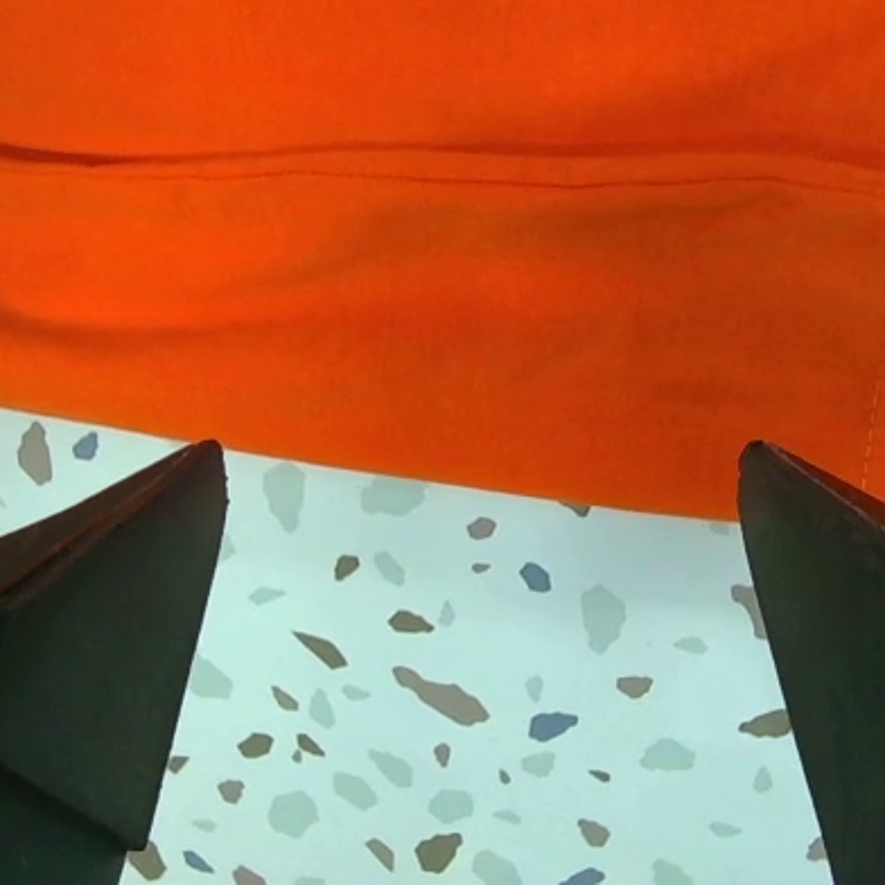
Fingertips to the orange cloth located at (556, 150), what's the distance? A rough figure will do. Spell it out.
nine centimetres

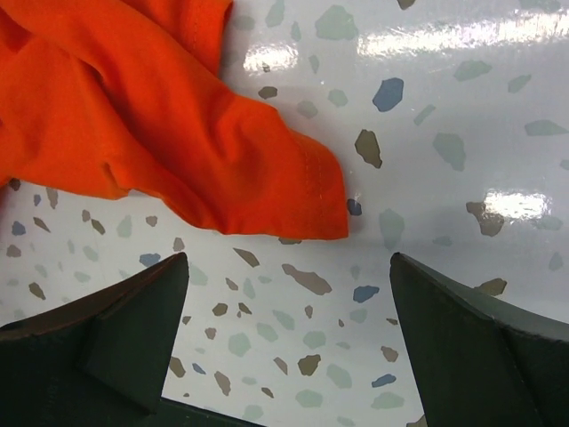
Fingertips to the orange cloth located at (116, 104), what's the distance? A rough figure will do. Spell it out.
twelve centimetres

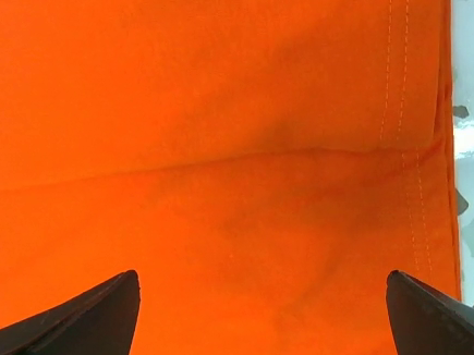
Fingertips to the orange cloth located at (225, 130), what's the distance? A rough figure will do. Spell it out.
eight centimetres

